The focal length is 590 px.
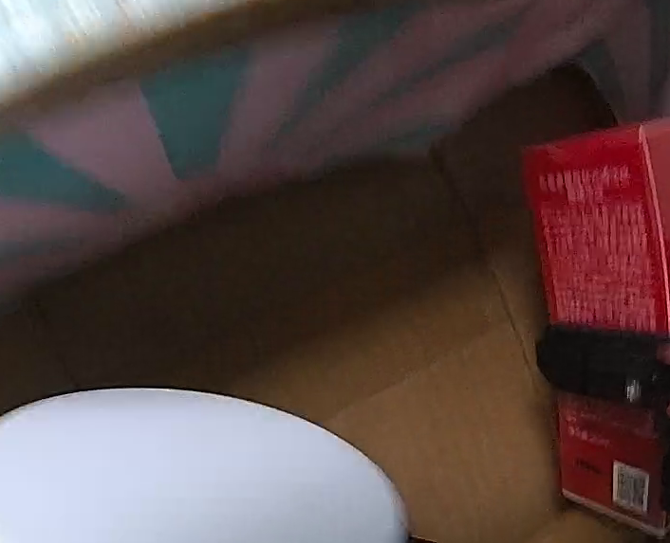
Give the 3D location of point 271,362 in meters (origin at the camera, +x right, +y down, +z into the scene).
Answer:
(-0.018, 0.026, 0.166)

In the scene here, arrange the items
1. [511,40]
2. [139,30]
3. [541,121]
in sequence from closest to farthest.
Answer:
[139,30]
[511,40]
[541,121]

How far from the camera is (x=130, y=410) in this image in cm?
9.9

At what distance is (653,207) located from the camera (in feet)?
0.39

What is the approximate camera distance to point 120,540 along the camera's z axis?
6.8 centimetres

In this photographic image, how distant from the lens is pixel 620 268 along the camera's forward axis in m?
0.13

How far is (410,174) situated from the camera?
184 millimetres

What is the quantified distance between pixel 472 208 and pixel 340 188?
4.6 cm

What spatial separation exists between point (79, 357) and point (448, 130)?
0.13m

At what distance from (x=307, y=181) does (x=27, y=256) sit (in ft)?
0.28

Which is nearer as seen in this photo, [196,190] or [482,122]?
[196,190]

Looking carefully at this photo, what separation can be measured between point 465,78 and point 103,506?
0.413ft

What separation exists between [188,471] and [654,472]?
0.384 ft

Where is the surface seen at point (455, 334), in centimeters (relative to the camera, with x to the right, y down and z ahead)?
(3.9, 1.9, 18.4)

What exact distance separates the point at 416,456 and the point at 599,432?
2.36 inches

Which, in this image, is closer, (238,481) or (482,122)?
(238,481)

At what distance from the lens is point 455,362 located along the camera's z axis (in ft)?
0.60

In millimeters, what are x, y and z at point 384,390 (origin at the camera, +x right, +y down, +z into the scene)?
(16, 36, 176)

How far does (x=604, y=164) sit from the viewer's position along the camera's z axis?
128mm

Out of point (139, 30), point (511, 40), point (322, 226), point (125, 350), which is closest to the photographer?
point (139, 30)

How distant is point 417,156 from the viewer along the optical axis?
186 mm

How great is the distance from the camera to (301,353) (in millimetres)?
169

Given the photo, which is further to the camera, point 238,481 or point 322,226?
point 322,226
